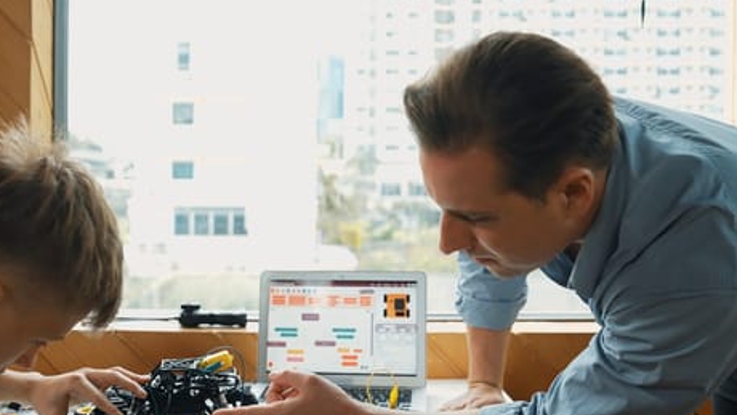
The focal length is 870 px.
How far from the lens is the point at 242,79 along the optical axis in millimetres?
2244

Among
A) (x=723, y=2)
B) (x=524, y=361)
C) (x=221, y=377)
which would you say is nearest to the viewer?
(x=221, y=377)

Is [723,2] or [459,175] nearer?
[459,175]

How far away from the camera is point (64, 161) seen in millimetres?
1023

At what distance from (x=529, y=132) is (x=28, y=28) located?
137 centimetres

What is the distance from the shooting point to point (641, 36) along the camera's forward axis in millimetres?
2349

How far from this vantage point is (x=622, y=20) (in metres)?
2.34

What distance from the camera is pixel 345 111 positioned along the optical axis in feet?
7.43

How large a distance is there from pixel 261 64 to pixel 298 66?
95 mm

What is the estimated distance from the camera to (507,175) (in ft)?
3.61

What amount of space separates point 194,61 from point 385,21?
504mm

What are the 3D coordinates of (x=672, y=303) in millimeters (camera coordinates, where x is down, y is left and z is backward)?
(117, -367, -1074)

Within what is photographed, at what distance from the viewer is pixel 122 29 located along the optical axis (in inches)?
87.7

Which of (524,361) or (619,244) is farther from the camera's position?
(524,361)

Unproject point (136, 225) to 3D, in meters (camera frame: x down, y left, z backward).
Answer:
(0.05, 0.60, -2.24)

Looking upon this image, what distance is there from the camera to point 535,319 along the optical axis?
7.32ft

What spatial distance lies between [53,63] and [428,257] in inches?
42.0

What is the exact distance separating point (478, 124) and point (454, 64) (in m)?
0.09

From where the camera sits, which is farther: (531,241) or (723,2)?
(723,2)

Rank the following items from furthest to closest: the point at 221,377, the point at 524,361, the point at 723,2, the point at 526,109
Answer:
1. the point at 723,2
2. the point at 524,361
3. the point at 221,377
4. the point at 526,109

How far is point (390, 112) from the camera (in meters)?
2.27

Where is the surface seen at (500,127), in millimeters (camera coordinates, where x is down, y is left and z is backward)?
(-98, -162, -1079)

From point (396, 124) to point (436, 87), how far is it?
1157 mm
